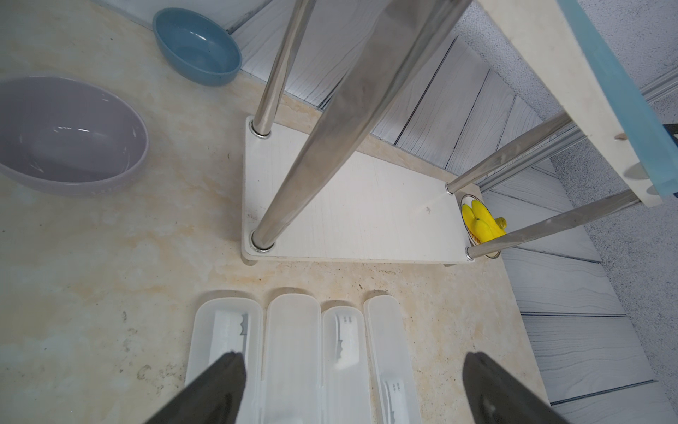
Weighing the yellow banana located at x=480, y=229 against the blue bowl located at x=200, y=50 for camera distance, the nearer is the blue bowl.
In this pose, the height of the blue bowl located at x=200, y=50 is 4.0 centimeters.
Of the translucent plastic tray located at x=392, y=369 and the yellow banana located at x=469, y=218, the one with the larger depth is the yellow banana.
